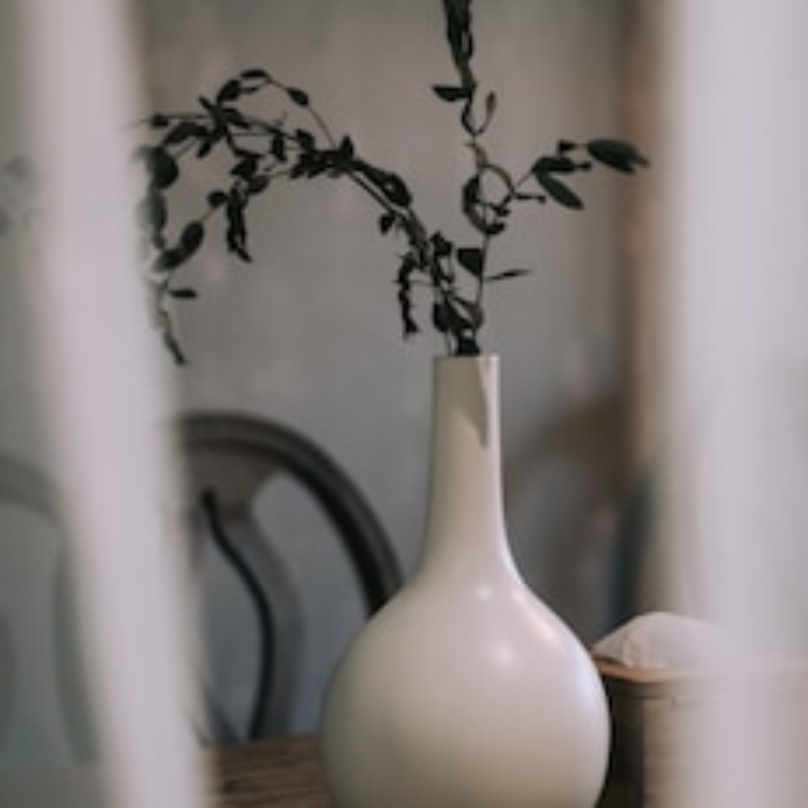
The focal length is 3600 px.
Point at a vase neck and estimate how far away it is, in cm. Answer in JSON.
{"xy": [466, 466], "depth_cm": 206.7}
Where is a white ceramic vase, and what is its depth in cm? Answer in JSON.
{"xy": [463, 687], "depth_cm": 202.7}
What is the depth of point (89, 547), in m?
3.425
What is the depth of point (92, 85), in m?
3.541
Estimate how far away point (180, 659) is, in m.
3.678
